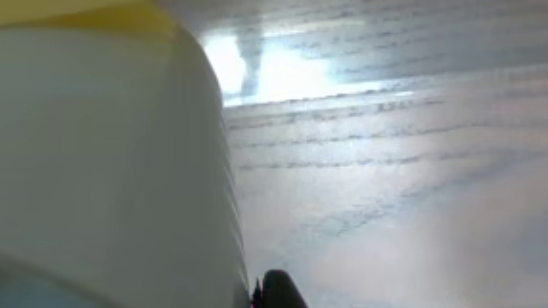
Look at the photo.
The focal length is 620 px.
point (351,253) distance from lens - 23.2 cm
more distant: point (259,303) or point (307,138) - point (307,138)
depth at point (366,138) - 20.3 cm
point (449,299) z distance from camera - 24.5 cm
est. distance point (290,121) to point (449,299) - 9.9 cm
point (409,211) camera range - 22.1 cm
